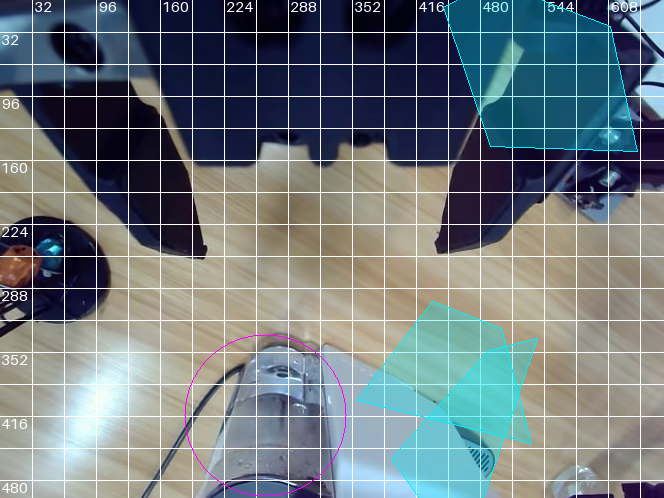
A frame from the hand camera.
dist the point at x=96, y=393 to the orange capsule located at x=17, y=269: 18 centimetres.
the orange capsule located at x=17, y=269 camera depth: 24 centimetres.
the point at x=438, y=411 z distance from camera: 35 centimetres.
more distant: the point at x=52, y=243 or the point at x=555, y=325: The point at x=555, y=325.
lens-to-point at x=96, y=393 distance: 34 centimetres.
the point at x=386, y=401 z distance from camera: 30 centimetres.
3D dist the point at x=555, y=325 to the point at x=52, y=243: 54 centimetres.
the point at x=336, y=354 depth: 33 centimetres.
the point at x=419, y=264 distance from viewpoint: 33 centimetres.
